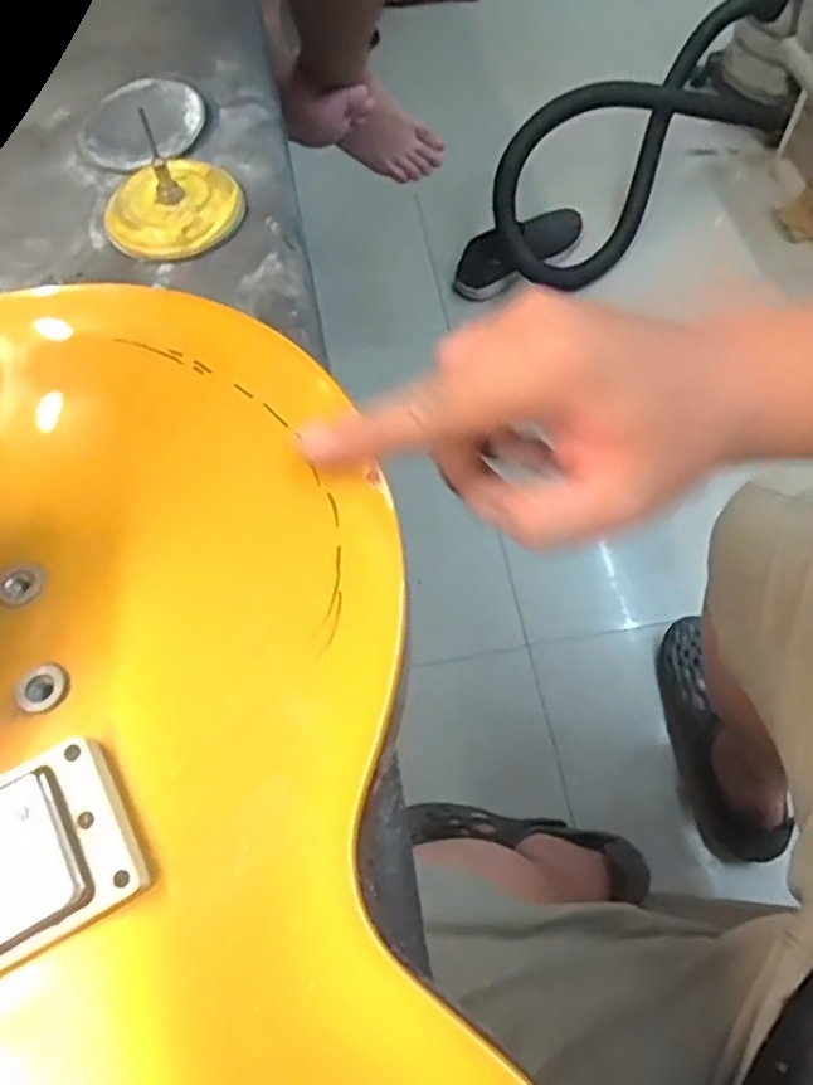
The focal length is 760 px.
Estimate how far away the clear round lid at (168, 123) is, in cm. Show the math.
Edge pixels: (78, 145), (205, 102)
True size ≈ 7.6 cm
Apparent size = √((205 - 78)² + (145 - 102)²) = 134 px
Depth = focal length × true size / apparent size = 760 × 7.6 / 134 = 43.1 cm
